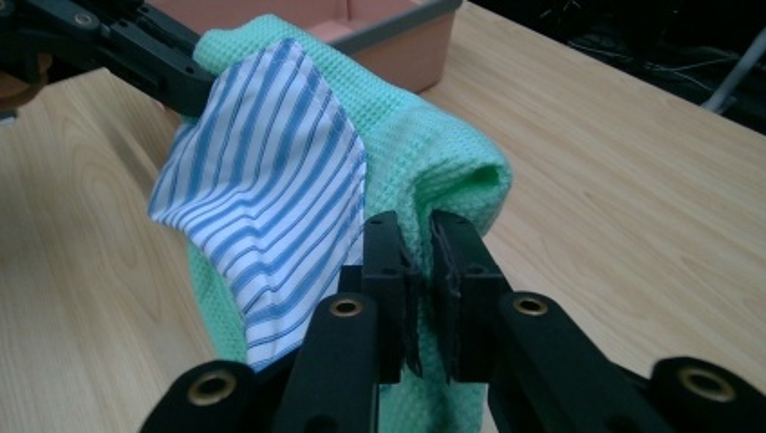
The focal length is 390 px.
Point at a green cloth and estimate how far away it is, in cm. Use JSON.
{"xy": [438, 166], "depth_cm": 9.7}
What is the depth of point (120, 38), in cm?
14.4
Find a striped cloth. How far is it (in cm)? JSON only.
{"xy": [259, 188], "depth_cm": 15.5}
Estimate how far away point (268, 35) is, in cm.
14.7
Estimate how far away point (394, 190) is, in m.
0.102
